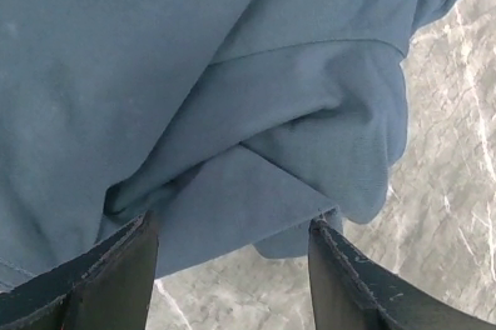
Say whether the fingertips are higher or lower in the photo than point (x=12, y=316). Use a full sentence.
The fingertips are higher in the photo.

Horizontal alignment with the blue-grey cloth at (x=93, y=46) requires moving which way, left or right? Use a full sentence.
For alignment with the blue-grey cloth, the direction of travel is left.

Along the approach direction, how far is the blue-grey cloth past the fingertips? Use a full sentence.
Looking down the gripper's axis, the fingertips are behind the blue-grey cloth by 94 millimeters.

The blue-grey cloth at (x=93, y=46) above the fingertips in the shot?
Yes.

